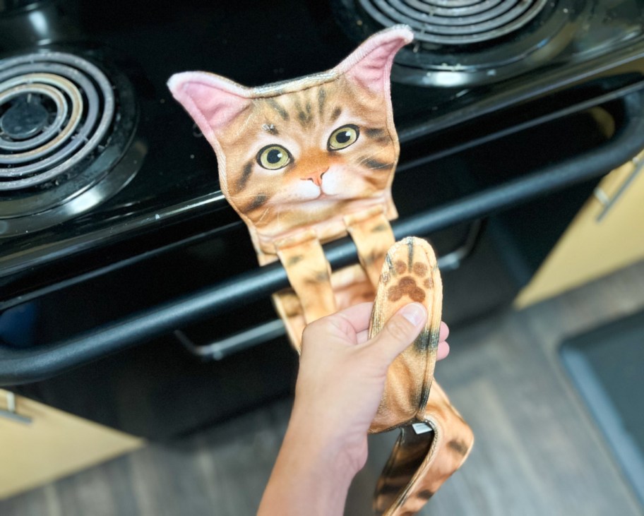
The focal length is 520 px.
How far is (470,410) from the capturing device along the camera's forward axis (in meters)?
1.01

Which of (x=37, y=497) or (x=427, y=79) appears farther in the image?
(x=37, y=497)

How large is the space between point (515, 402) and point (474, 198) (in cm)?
70

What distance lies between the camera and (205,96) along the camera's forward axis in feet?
1.05

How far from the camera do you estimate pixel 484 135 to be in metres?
0.47

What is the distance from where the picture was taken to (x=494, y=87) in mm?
438

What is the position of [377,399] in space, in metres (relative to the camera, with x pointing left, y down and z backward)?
(-0.04, 0.09, -0.33)

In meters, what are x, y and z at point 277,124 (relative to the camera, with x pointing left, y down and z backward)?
(0.03, -0.09, -0.35)

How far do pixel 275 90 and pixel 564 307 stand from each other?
3.16ft

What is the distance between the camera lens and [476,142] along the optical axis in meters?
0.47

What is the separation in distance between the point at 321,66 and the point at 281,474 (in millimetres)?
347

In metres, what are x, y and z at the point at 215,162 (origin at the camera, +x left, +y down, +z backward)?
(0.09, -0.08, -0.42)

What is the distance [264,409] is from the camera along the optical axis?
104 cm

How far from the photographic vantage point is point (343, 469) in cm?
33

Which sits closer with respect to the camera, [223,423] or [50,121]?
[50,121]

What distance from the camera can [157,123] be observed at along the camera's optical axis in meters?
0.45

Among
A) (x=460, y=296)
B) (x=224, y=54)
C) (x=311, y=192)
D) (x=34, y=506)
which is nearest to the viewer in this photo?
(x=311, y=192)

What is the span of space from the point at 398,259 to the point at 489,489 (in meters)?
0.78

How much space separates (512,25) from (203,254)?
1.17 ft

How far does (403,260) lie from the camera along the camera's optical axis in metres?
0.36

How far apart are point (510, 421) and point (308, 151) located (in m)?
0.84

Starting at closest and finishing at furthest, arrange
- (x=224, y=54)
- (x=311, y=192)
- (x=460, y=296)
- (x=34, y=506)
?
(x=311, y=192)
(x=224, y=54)
(x=460, y=296)
(x=34, y=506)
